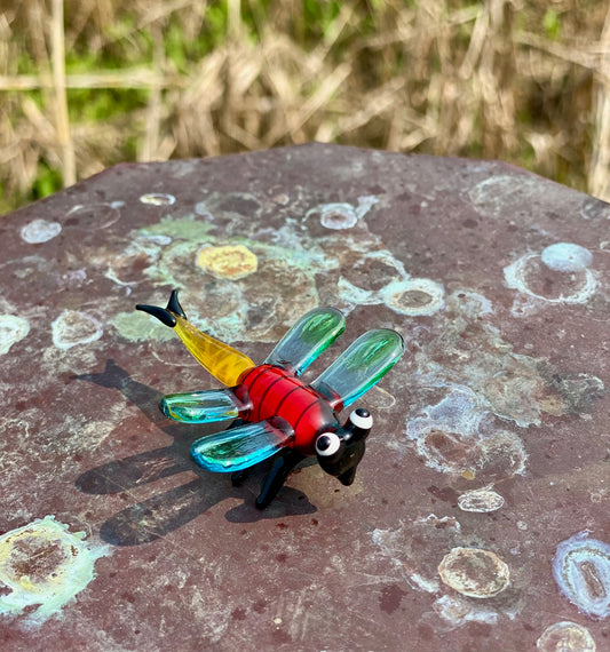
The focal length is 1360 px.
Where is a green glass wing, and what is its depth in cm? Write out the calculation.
Location: (359, 367)
Edge pixels: (325, 397), (397, 334)
Size in pixels = sqrt((397 - 325)**2 + (397 - 334)**2) = 96 px
Physical size ~ 1.9 cm
Distance = focal length * physical size / size in pixels = 1360 * 1.9 / 96 = 26.9 cm
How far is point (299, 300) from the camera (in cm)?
32.6
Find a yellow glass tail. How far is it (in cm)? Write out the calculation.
Location: (213, 354)
Edge pixels: (175, 325), (240, 375)
Size in pixels = sqrt((240 - 175)**2 + (375 - 325)**2) = 82 px
Physical size ~ 1.7 cm
Distance = focal length * physical size / size in pixels = 1360 * 1.7 / 82 = 28.2 cm
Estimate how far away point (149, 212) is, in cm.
35.6
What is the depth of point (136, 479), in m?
0.279
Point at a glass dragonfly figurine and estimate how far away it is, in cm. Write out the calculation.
Location: (280, 398)
Edge pixels: (161, 403), (399, 357)
Size in pixels = sqrt((399 - 161)**2 + (403 - 357)**2) = 242 px
Physical size ~ 4.8 cm
Distance = focal length * physical size / size in pixels = 1360 * 4.8 / 242 = 27.0 cm
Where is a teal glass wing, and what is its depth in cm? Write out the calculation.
Location: (240, 446)
Edge pixels: (192, 458), (292, 432)
Size in pixels = sqrt((292 - 192)**2 + (458 - 432)**2) = 103 px
Physical size ~ 1.9 cm
Distance = focal length * physical size / size in pixels = 1360 * 1.9 / 103 = 25.1 cm
